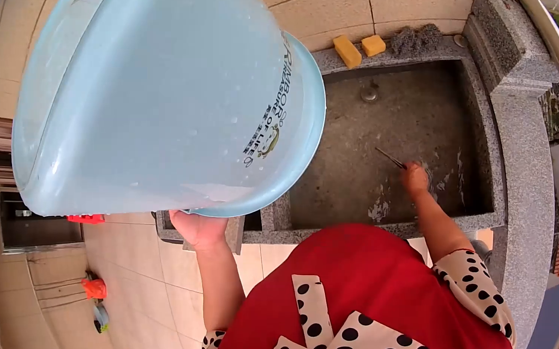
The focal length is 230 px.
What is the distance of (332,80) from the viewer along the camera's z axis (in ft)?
2.483

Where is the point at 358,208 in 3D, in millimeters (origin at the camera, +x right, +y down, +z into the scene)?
(248, 107, 691)

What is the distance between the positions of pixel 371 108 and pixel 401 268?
604 millimetres

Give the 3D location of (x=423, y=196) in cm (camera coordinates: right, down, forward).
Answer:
(33.5, 4.9, 45.9)

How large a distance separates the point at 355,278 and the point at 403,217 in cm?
48.9

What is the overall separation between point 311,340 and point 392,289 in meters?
0.111

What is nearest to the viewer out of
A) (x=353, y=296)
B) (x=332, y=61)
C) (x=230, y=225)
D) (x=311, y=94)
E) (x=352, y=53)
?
(x=353, y=296)

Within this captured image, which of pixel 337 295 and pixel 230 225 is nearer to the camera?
pixel 337 295

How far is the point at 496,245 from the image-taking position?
400 millimetres

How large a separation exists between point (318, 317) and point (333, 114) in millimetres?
683

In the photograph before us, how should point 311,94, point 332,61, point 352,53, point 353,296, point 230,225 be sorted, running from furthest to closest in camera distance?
1. point 230,225
2. point 332,61
3. point 352,53
4. point 311,94
5. point 353,296

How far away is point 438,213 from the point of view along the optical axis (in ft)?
1.277

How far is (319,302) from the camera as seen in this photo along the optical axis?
0.233 metres

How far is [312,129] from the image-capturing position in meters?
0.296

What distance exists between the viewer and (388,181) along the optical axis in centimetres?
64.5

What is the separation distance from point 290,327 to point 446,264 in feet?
0.808

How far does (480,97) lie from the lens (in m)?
0.412

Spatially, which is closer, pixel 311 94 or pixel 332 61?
pixel 311 94

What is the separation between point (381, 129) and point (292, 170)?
0.534 metres

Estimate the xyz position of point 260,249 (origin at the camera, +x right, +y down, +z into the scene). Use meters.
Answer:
(-0.141, 0.527, 1.566)

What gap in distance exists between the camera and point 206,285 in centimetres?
33.2

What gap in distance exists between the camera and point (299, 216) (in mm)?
757

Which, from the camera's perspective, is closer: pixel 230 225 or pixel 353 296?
pixel 353 296
